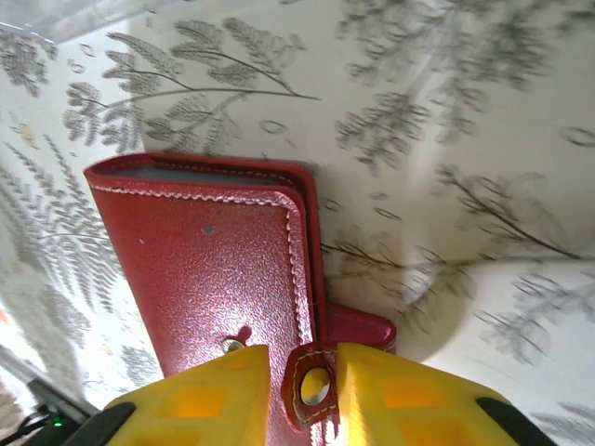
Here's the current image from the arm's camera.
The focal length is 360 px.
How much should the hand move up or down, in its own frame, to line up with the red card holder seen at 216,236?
Up by 2.8 cm.
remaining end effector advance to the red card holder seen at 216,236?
1.7 cm.
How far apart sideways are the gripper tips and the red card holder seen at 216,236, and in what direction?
Left by 2.3 cm.
